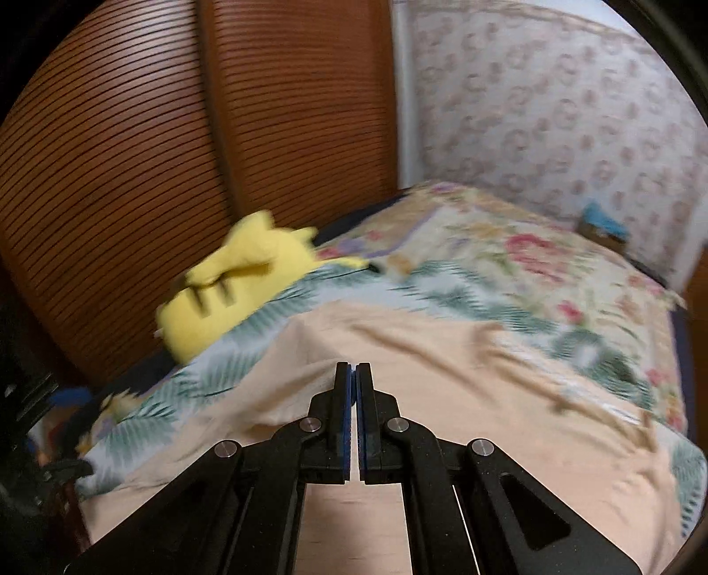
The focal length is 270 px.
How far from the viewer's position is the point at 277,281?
52.5cm

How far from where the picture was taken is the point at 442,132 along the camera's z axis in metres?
1.555

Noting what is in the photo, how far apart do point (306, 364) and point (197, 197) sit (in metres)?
0.614

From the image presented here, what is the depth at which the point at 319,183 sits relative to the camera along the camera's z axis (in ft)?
2.751

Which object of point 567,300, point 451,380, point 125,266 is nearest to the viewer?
point 451,380

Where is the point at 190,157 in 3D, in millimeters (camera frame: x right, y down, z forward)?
(-410, -361, 527)

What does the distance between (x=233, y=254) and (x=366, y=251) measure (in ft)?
1.223

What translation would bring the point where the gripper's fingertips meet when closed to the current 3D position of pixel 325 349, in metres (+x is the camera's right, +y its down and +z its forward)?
(-0.025, 0.005, 0.107)

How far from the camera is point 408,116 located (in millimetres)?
1636

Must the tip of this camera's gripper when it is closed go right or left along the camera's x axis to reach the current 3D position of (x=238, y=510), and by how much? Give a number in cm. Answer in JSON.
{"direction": "left", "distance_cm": 3.1}

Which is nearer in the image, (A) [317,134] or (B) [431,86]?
(A) [317,134]

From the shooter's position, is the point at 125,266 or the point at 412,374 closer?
the point at 412,374

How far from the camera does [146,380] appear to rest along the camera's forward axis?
1.505 feet

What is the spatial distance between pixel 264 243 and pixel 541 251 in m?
0.886

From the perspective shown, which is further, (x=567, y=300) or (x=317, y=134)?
(x=317, y=134)

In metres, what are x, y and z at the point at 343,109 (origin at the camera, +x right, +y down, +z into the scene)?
(-0.035, -0.640, 0.752)

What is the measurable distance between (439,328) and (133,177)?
0.706 meters

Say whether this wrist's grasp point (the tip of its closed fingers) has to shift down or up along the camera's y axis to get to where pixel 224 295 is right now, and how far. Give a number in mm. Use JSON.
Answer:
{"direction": "up", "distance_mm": 49}

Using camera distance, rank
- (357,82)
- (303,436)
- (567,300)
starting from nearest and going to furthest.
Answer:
(303,436) → (567,300) → (357,82)

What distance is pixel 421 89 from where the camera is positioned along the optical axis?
143.0 cm

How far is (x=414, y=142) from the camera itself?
174.6 cm

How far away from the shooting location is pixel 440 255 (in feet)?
2.544

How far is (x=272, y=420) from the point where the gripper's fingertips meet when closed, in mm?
104

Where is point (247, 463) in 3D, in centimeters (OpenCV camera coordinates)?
(-3.1, 4.7, 6.5)

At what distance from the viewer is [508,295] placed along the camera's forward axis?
634 mm

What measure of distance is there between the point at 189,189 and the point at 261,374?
597mm

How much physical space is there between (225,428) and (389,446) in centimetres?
17.4
